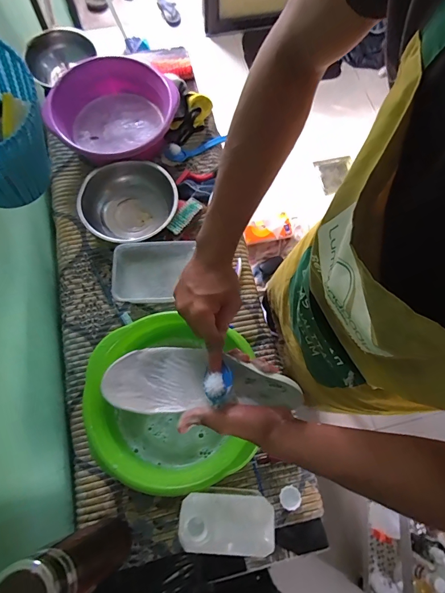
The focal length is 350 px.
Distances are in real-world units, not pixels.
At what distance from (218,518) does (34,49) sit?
42.96 inches

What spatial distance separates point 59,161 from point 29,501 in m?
0.71

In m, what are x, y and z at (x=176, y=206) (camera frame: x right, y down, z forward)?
(-0.096, -0.187, 0.717)

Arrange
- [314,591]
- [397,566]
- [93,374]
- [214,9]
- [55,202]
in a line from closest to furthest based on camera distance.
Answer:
[93,374] < [55,202] < [397,566] < [314,591] < [214,9]

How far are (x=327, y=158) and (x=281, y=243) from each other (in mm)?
622

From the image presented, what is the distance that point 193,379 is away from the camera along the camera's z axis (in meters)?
0.47

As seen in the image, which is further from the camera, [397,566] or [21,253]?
[397,566]

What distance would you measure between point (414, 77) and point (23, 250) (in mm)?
721

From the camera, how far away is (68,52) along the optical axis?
920mm

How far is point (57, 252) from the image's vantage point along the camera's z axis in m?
0.75

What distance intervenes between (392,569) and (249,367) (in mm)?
1218

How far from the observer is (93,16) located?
6.846ft

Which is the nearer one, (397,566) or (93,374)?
(93,374)

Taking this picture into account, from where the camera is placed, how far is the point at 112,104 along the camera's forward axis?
0.85 meters

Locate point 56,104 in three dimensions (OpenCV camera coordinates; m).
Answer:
(-0.381, -0.440, 0.790)

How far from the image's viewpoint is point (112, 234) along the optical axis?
74.5cm

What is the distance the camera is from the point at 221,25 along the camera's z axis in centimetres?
202.9

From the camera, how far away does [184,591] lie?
0.56 m

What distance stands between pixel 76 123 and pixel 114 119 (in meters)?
0.09

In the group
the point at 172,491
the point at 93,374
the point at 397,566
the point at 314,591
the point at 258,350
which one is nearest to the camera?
the point at 172,491

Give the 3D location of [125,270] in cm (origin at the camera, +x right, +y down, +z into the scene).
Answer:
(-19.2, -5.2, 68.2)

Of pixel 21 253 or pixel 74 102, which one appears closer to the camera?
pixel 21 253

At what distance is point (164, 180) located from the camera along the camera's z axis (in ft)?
2.49
